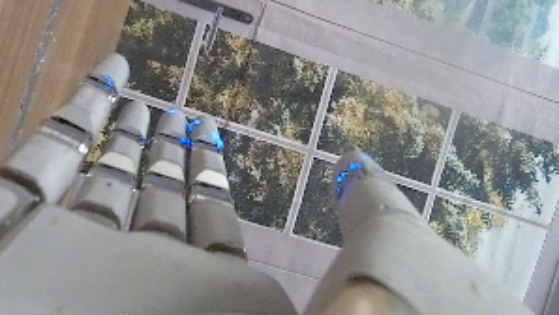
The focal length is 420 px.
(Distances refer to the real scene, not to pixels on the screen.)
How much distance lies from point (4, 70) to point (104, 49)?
22.1 centimetres

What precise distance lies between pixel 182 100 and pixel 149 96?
44 mm

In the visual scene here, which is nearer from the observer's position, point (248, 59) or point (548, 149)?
point (248, 59)

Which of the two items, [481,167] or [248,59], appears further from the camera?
[481,167]

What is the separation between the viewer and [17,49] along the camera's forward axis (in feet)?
0.790

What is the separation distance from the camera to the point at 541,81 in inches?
25.39

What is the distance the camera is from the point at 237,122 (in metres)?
0.557

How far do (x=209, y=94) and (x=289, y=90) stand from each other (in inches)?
4.31

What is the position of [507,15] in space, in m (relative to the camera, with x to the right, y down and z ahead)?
(0.313, -0.185, 0.623)

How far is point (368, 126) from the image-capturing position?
0.600m

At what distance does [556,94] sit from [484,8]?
6.19 inches

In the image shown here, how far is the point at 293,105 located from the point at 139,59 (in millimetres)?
212

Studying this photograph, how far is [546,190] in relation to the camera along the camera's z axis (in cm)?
66.6

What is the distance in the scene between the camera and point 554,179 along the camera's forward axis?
0.666 m

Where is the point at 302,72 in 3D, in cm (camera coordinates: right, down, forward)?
(2.9, -10.8, 57.1)

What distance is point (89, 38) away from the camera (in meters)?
0.374

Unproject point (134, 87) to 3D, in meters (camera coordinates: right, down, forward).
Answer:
(-0.190, -0.085, 0.520)

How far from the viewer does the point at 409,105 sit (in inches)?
24.01

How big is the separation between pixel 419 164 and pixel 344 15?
219 millimetres

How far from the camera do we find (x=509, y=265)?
668 millimetres
